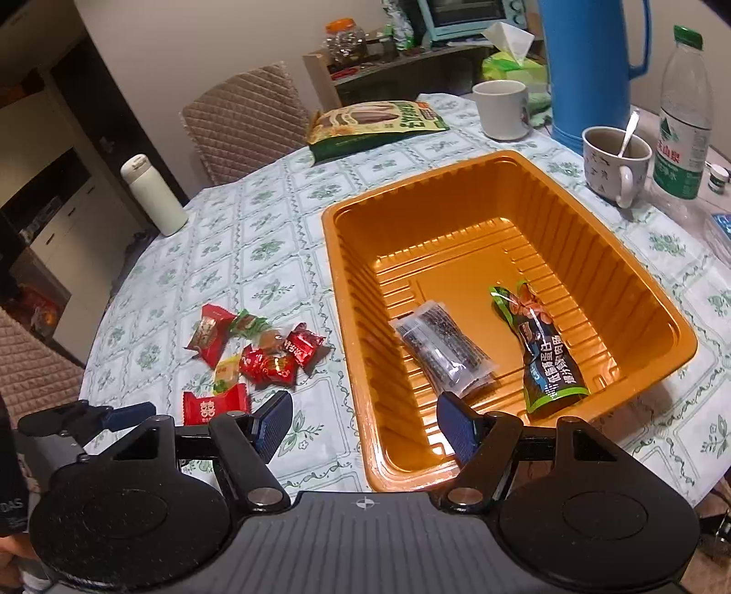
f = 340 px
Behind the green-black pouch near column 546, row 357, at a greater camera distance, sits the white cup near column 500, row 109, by 0.186 m.
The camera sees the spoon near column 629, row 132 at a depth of 0.264 m.
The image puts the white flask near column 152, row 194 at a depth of 0.546 m.
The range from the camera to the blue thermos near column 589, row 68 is 0.271 m.
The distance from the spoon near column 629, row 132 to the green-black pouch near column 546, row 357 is 0.309 m.
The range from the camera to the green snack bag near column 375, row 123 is 0.535 m.
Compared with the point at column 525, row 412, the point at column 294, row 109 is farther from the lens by 0.833 m.
